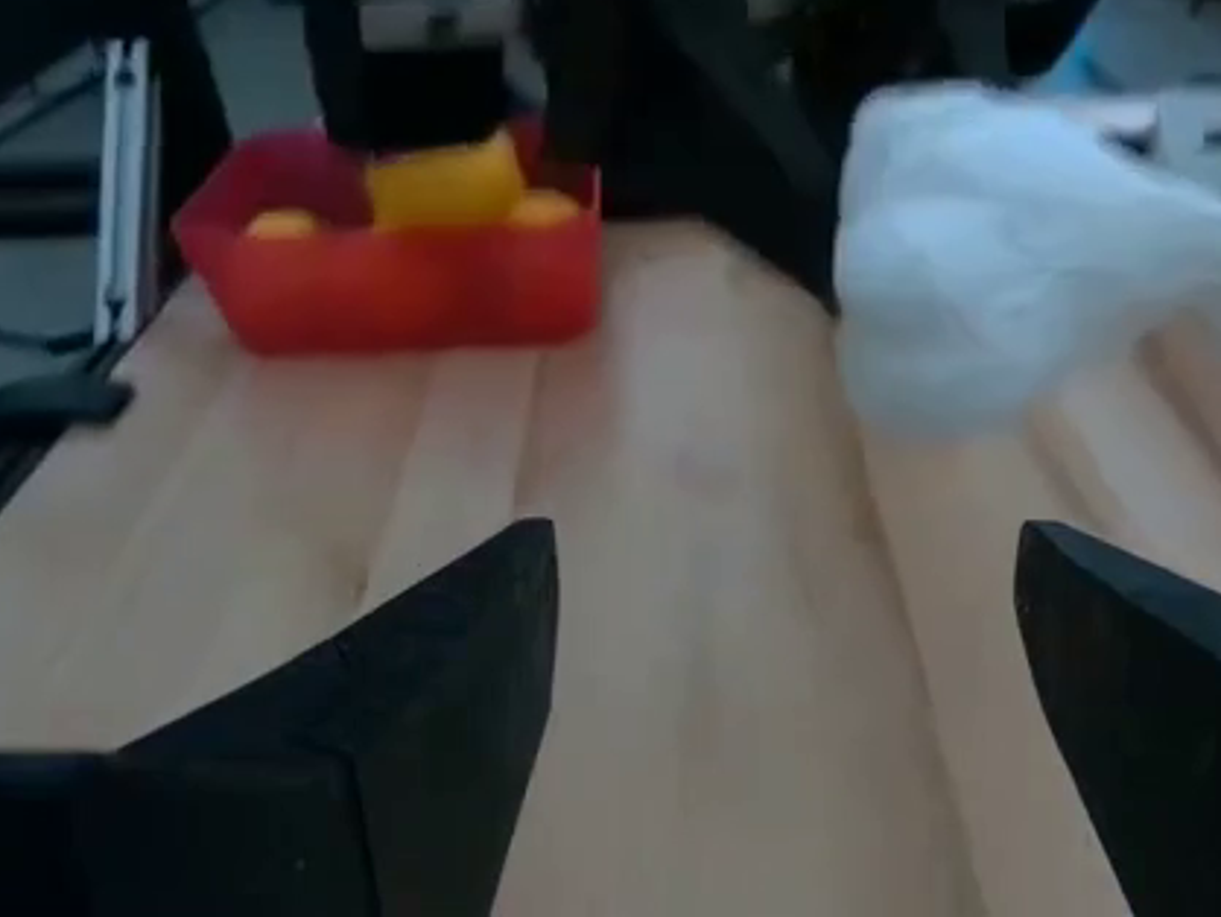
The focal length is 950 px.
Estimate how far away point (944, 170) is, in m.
0.137
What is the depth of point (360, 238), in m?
0.407
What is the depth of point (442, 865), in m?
0.072
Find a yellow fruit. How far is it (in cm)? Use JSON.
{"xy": [451, 185], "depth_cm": 40.5}
